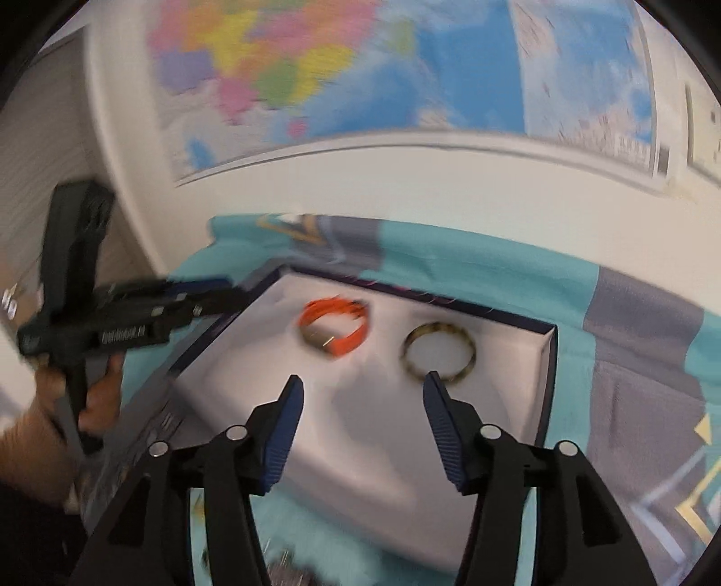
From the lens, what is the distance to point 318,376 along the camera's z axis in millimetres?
225

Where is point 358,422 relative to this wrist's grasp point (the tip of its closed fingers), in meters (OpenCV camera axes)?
(-0.003, 0.043, 0.059)

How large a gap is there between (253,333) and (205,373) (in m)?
0.068

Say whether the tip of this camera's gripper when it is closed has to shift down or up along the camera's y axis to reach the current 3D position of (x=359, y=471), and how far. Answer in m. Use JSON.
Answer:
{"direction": "down", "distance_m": 0.069}

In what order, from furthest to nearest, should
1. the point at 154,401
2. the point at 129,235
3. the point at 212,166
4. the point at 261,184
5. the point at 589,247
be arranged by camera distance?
1. the point at 129,235
2. the point at 212,166
3. the point at 261,184
4. the point at 154,401
5. the point at 589,247

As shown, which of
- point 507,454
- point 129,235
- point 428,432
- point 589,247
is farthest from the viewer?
point 129,235

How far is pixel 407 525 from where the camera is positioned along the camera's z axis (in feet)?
0.419

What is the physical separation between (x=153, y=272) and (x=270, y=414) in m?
1.530

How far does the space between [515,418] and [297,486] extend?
159mm

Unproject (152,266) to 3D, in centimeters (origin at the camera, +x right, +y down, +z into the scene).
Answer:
(-110.4, -23.7, 113.2)

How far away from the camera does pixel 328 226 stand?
363 mm

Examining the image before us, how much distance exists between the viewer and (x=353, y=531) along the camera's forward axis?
0.425 ft

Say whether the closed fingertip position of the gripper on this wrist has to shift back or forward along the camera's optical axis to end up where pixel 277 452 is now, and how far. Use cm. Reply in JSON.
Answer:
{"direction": "back", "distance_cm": 5.3}

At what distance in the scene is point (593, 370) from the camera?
0.164 metres

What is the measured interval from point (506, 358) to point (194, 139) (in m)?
0.652

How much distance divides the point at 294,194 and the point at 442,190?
22.8cm

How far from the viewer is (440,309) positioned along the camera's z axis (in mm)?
235

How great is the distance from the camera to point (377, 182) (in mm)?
302

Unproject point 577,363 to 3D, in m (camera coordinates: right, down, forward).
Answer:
(0.179, 0.043, 0.174)

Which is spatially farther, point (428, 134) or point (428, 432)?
point (428, 134)

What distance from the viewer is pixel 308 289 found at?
0.308m

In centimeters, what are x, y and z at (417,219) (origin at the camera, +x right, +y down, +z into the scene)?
(6.5, -10.7, 30.6)

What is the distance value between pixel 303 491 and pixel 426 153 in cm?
31.7

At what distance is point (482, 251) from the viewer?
10.44 inches

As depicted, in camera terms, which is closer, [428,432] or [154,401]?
[428,432]

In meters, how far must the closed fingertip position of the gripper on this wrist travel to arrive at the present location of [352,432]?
0.073
